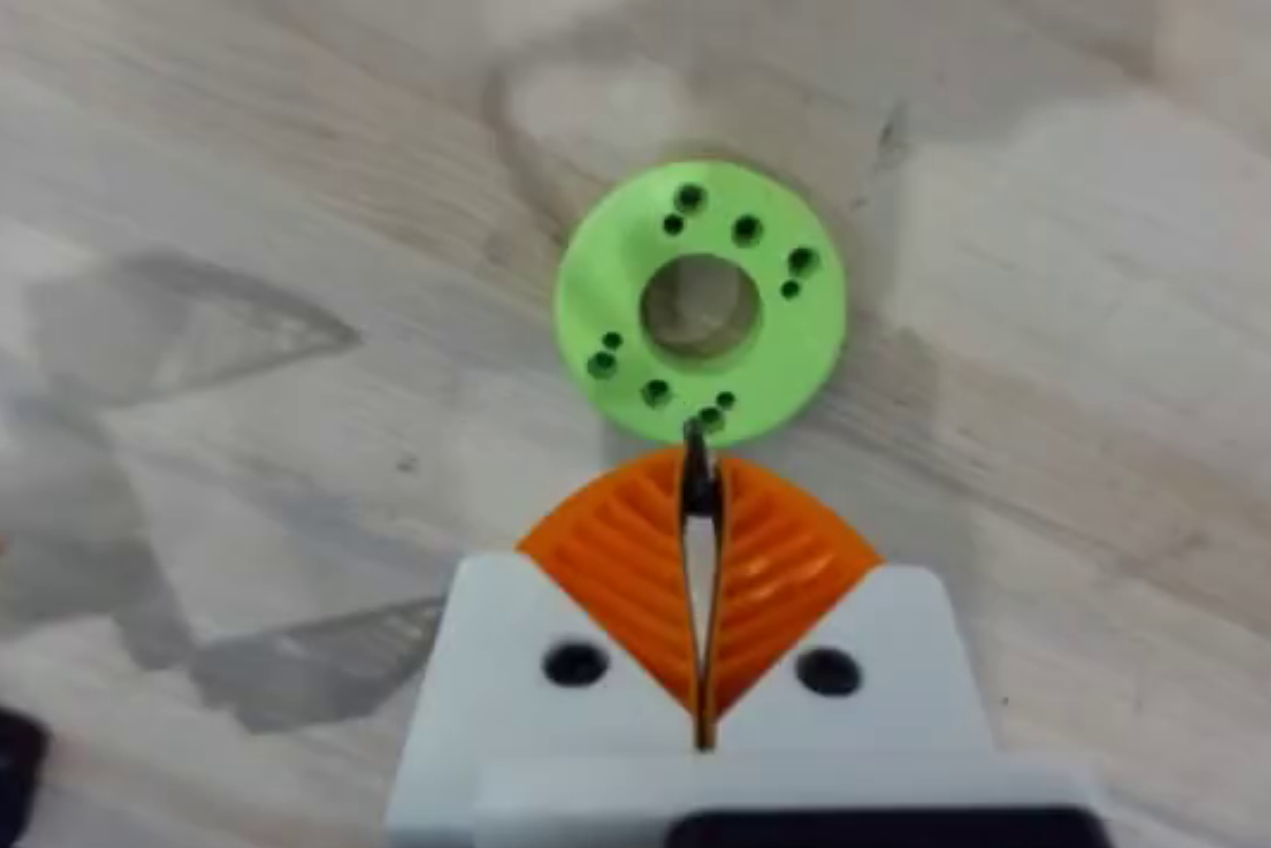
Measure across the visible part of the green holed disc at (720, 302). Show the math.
True size ≈ 8.7 cm
Edge pixels: (555, 302), (844, 302)
Size in pixels = 844 - 555 = 289 px
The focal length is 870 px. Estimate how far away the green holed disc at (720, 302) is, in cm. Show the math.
Distance = focal length * true size / size in pixels = 870 * 8.7 / 289 = 26.2 cm
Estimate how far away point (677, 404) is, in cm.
27.6
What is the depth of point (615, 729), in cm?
10.5
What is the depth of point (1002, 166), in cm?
26.5
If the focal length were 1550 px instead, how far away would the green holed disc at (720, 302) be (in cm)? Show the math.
Distance = focal length * true size / size in pixels = 1550 * 8.7 / 289 = 46.7 cm
